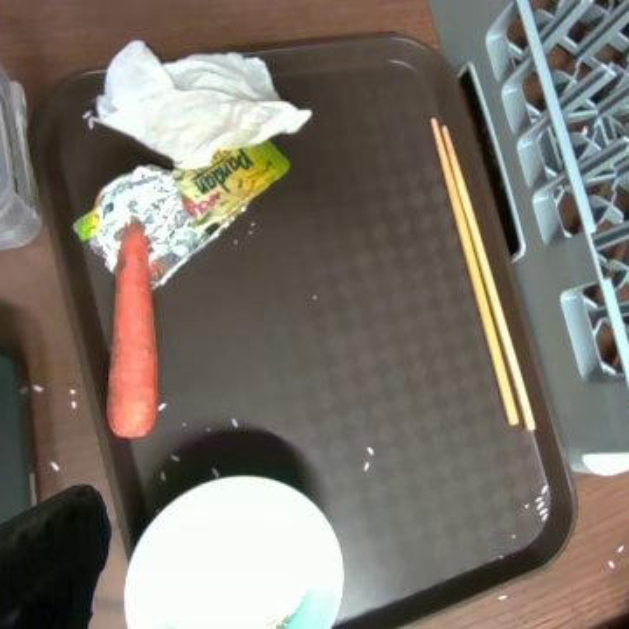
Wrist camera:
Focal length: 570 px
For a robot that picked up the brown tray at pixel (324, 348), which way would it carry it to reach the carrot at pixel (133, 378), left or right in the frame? left
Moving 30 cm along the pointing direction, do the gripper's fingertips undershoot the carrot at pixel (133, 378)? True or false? false
